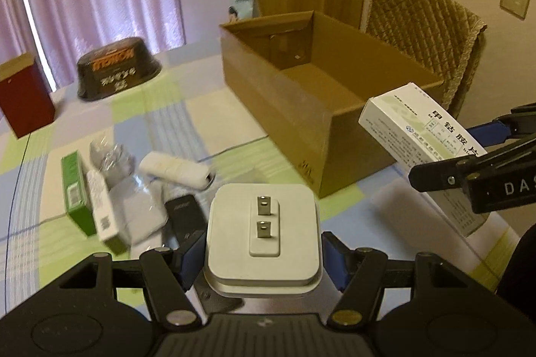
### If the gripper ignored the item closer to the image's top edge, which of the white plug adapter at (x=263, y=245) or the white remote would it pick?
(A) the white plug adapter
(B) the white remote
A

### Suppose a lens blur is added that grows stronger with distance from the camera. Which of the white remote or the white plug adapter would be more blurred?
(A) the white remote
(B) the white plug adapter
A

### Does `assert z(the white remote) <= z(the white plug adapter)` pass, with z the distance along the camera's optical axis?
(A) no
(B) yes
A

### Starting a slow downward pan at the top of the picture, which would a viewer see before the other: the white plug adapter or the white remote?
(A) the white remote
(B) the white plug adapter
A

